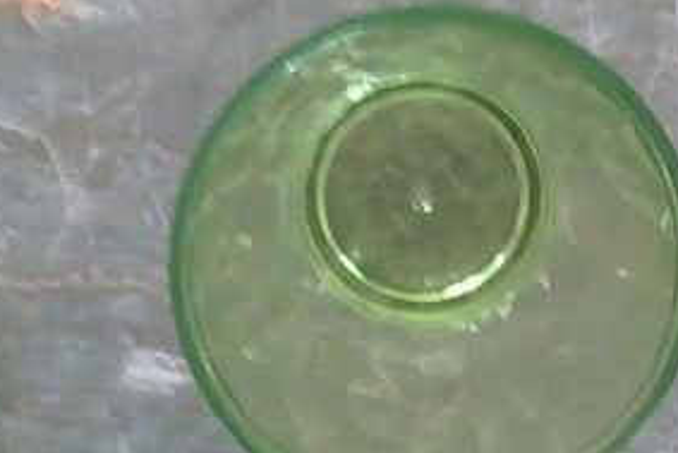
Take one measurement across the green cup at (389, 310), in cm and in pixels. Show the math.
Actual size ≈ 8.3 cm
Edges: (249, 451), (620, 80)
Size in the image = sqrt((620 - 249)^2 + (451 - 80)^2) = 525 px
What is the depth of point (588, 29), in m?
0.231
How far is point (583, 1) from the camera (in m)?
0.230
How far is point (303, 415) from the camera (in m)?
0.160
